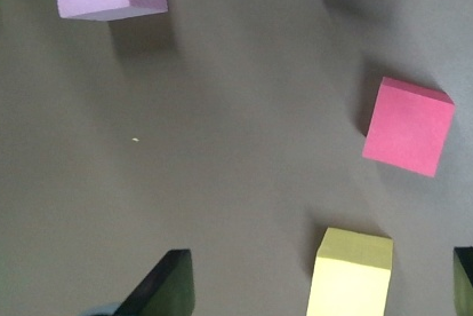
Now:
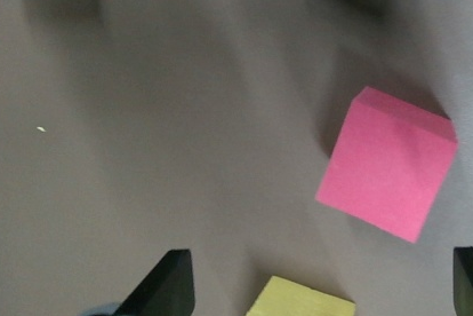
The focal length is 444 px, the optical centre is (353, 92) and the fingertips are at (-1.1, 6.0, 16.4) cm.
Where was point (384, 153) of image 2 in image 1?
[405, 118]
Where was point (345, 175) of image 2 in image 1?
[381, 136]
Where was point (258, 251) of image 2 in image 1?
[315, 211]
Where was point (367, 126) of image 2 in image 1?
[391, 102]
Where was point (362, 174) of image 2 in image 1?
[392, 134]
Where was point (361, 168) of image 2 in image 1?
[391, 130]
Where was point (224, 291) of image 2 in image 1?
[291, 245]
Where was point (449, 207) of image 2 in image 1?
[453, 157]
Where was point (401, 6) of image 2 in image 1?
[402, 16]
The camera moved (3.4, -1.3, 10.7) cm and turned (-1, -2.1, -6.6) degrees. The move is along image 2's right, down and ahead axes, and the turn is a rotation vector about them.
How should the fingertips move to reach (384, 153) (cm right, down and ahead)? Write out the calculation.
Match in image 1: (405, 118)
Lens distortion: small
Without the rotation = (405, 118) rotated by (1, 2.1, 6.6) degrees = (419, 117)
Disparity in y = 117 - 153 = -36 px
Pixels from centre = 117 - 92 = 25 px
Depth = (focal length * move down - pixels from centre * move ahead) / disparity = (444 * (-1.3) - 25 * 10.7) / (-36) = (-577.2 - 267.5) / (-36) = -844.7 / (-36) = 23.5 cm
Right of the camera = (x - centre x) * depth / focal length = (384 - 353) * 23.5 / 444 = 1.6 cm
Down from the camera = (y - centre y) * depth / focal length = (153 - 92) * 23.5 / 444 = 3.2 cm
Offset = (right, down, depth) - fingertips = (1.6, 3.2, 23.5) - (-1.1, 6.0, 16.4) = (2.7, -2.8, 7.1) cm
Between the fingers? no
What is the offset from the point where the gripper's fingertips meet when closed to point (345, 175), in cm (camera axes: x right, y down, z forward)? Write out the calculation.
Match in image 1: (381, 136)
Lens distortion: small
Without the rotation = (381, 136) rotated by (1, 2.1, 6.6) degrees = (392, 132)
Disparity in x = 392 - 345 = 47 px
Pixels from centre = 392 - 353 = 39 px
Depth = (focal length * move right - pixels from centre * move ahead) / disparity = (444 * 3.4 - 39 * 10.7) / 47 = (1509.6 - 417.3) / 47 = 1092.3 / 47 = 23.2 cm
Right of the camera = (x - centre x) * depth / focal length = (345 - 353) * 23.2 / 444 = -0.4 cm
Down from the camera = (y - centre y) * depth / focal length = (175 - 92) * 23.2 / 444 = 4.3 cm
Offset = (right, down, depth) - fingertips = (-0.4, 4.3, 23.2) - (-1.1, 6.0, 16.4) = (0.7, -1.7, 6.8) cm
Between the fingers? no
